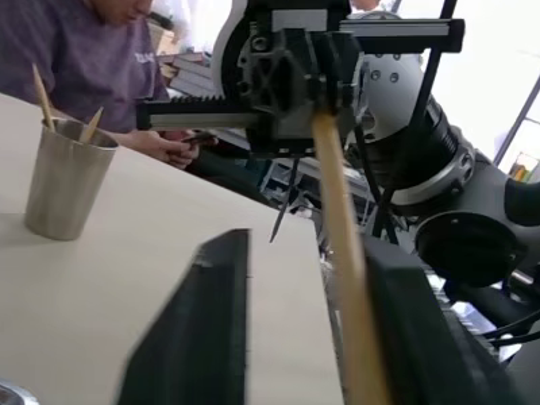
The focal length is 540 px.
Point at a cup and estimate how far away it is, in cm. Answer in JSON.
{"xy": [72, 177], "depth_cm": 41.6}
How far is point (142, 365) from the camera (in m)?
0.072
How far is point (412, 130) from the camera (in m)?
0.275
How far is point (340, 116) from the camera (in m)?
0.135
